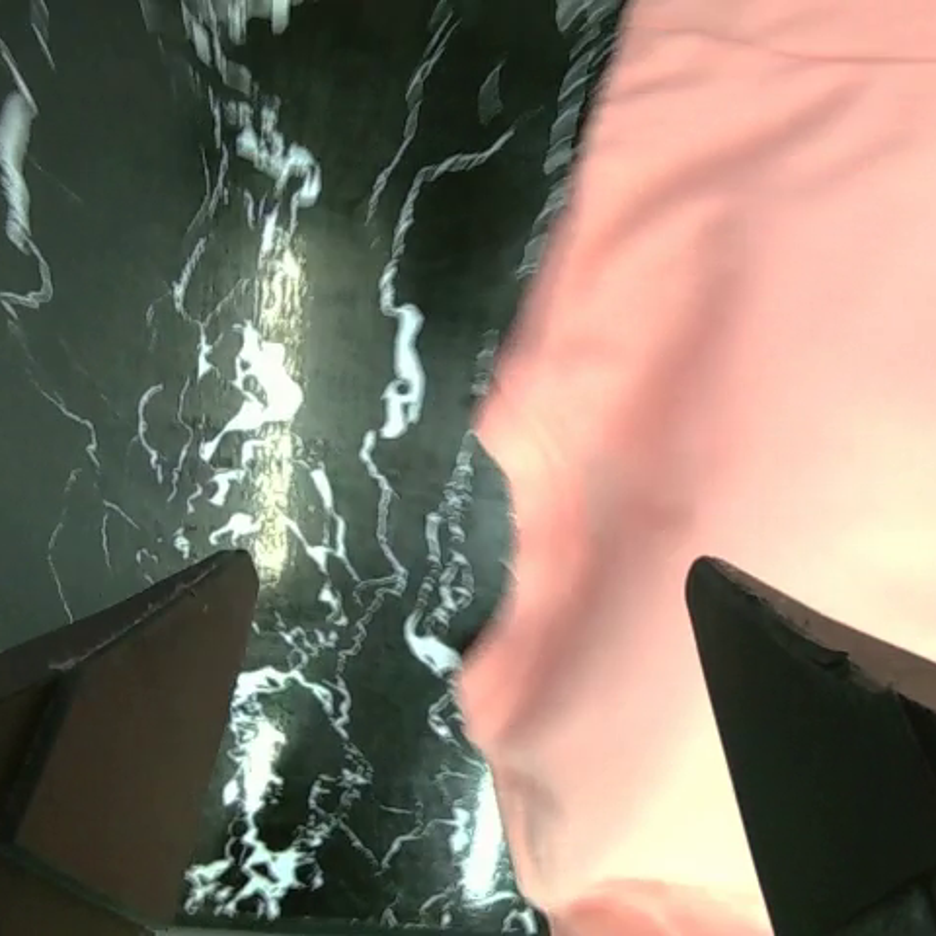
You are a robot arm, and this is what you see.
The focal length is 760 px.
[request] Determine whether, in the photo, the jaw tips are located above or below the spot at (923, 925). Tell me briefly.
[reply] The jaw tips appear above the spot at (923, 925) in the photo.
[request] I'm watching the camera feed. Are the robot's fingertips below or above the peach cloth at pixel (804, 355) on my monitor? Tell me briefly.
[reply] In the image, the robot's fingertips are below the peach cloth at pixel (804, 355).
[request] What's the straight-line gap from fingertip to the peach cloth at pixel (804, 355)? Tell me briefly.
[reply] 17.5 cm.
